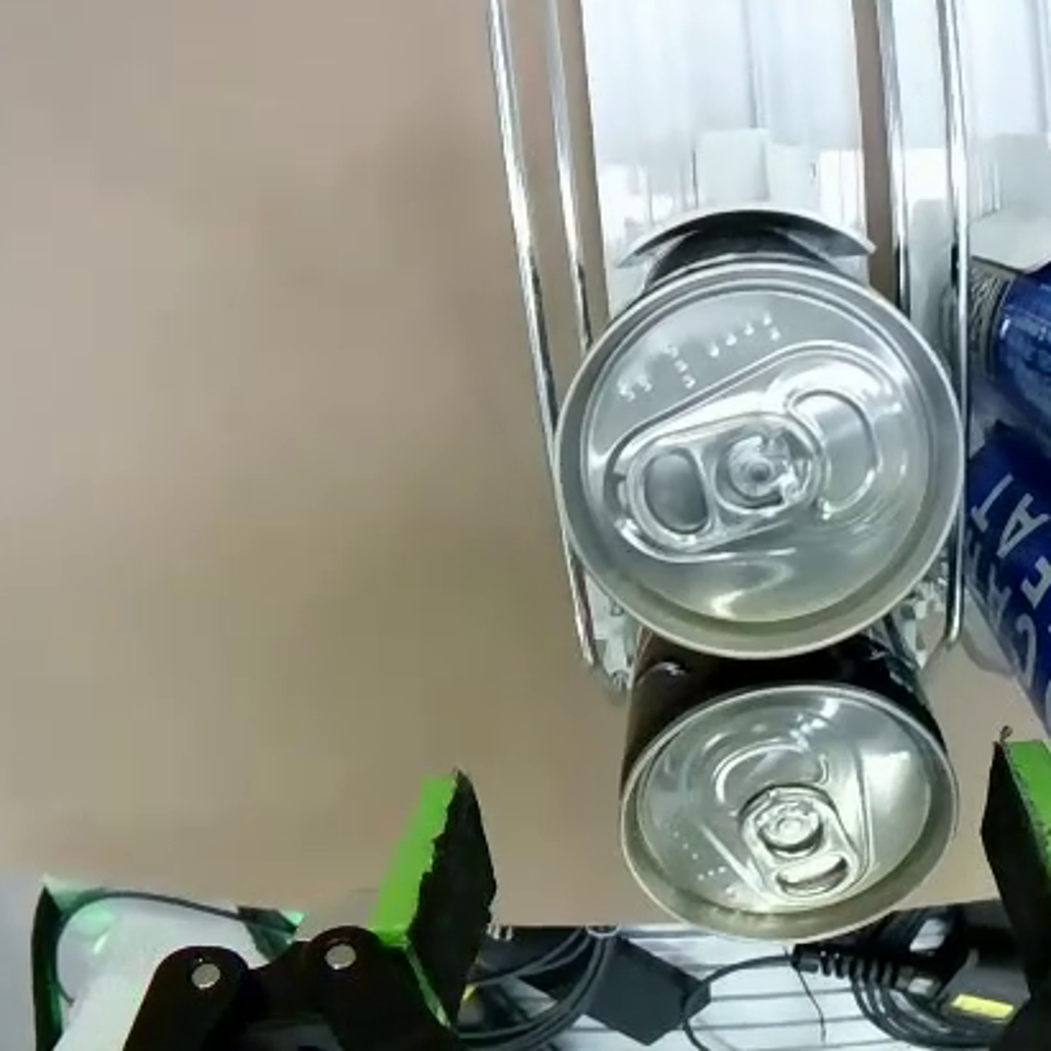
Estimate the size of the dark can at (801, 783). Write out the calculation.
True size: about 5.0 cm
Edge pixels: (622, 792), (952, 777)
Size in the image = sqrt((952 - 622)^2 + (792 - 777)^2) = 330 px
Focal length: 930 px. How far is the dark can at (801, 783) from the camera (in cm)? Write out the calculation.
Distance = focal length * true size / size in the image = 930 * 5.0 / 330 = 14.1 cm
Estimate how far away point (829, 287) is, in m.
0.110
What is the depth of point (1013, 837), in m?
0.131
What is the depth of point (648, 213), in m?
0.215
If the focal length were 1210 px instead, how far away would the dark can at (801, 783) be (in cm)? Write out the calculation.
Distance = focal length * true size / size in the image = 1210 * 5.0 / 330 = 18.3 cm
